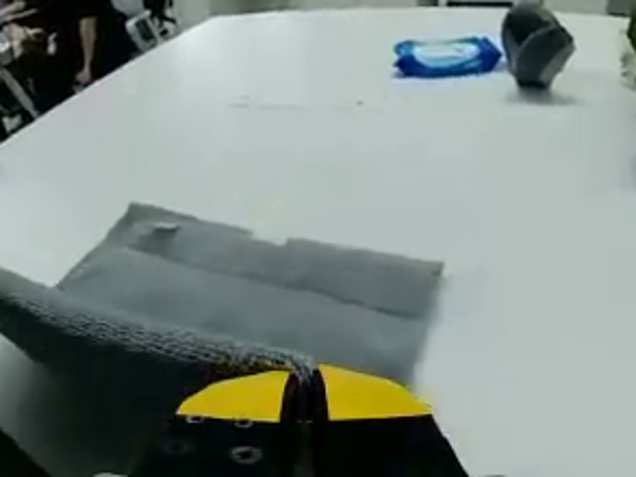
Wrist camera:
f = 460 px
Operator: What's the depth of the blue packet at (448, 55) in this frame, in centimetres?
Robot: About 68.4cm from the camera.
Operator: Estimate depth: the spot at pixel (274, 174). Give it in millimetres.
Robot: Approximately 522mm.
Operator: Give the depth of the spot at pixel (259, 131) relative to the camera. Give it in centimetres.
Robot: The spot at pixel (259, 131) sits about 61.6cm away.
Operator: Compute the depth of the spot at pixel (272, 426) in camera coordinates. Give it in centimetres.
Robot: Roughly 8.4cm from the viewpoint.
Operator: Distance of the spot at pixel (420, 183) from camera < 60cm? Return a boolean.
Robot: true
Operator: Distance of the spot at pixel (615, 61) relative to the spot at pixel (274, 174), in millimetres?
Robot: That's roughly 641mm.
